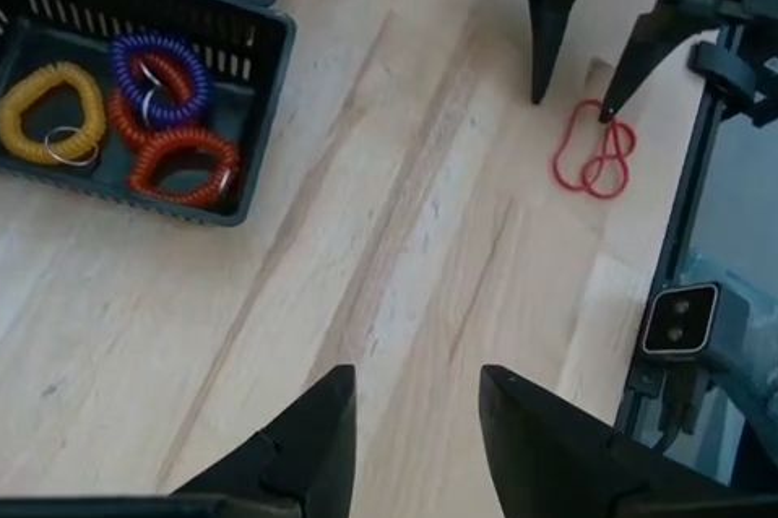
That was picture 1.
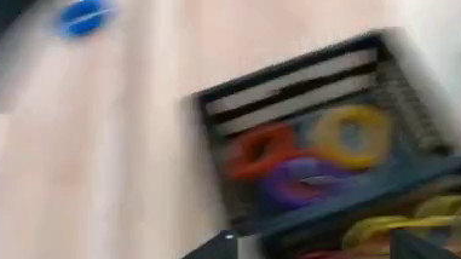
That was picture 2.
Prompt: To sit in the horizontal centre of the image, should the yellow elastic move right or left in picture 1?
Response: right

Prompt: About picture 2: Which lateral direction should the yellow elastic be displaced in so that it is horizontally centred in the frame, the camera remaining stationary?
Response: left

